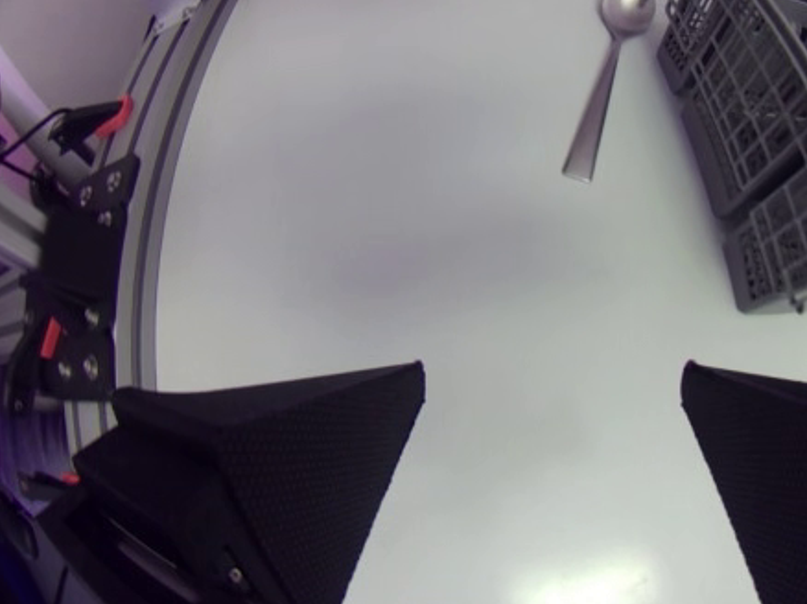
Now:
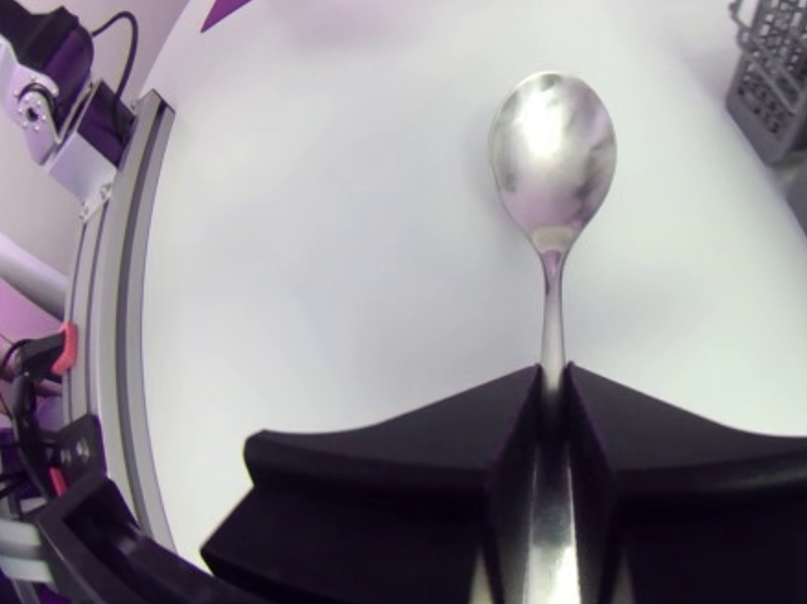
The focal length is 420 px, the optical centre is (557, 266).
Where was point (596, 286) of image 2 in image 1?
[540, 128]
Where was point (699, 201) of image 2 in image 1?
[620, 103]
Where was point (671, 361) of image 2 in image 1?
[576, 179]
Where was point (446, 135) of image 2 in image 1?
[470, 31]
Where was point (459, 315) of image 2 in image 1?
[452, 125]
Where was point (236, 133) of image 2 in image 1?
out of view
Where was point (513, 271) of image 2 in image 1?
[492, 109]
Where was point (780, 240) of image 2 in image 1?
[670, 138]
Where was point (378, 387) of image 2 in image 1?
[386, 155]
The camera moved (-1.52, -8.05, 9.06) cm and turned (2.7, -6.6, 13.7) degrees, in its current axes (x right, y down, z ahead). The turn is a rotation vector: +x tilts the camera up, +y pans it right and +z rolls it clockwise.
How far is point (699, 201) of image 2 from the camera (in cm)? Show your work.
Match in image 1: (620, 103)
Lens distortion: too large to triangulate
Estimated depth ≈ 17.7 cm
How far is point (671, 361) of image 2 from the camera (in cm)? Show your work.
Match in image 1: (576, 179)
Lens distortion: small
With the camera's turn undone = (576, 179) rotated by (-2.7, 6.6, -13.7) degrees = (605, 191)
Disparity in y = 191 − 361 = -170 px
Pixels from centre = 191 − 266 = -75 px
Depth = (focal length × move down − pixels from centre × move ahead) ÷ disparity = (420 × (-8.05) − (-75) × 9.06) ÷ (-170) = (-3381 − (-679.5)) ÷ (-170) = -2701.5 ÷ (-170) = 15.9 cm
